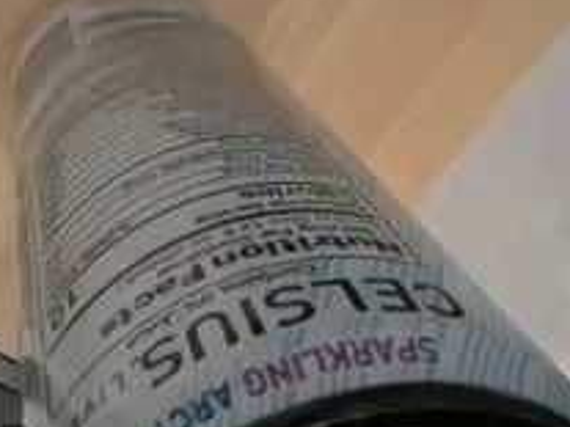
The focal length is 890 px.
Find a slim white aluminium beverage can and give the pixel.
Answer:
[221,367]

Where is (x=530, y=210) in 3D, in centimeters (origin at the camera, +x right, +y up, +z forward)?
(14.4, 0.0, 55.2)

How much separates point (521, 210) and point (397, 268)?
1.551 ft

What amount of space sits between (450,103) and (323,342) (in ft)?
0.668

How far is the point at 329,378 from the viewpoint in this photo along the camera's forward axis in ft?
0.249

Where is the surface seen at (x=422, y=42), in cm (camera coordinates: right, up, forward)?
(3.7, 4.6, 25.8)

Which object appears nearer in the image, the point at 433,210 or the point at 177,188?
the point at 177,188

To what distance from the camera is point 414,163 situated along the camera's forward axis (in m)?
0.278

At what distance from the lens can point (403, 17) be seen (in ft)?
0.823

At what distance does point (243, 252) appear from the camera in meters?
0.092

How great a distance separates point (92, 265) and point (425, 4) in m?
0.175

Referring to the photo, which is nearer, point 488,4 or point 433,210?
point 488,4

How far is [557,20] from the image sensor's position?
279 mm

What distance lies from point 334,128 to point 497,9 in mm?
57

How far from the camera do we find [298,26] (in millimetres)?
236

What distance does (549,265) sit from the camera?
0.587 metres

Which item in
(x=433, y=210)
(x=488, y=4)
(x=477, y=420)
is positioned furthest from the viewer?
(x=433, y=210)

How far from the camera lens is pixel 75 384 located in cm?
8.7
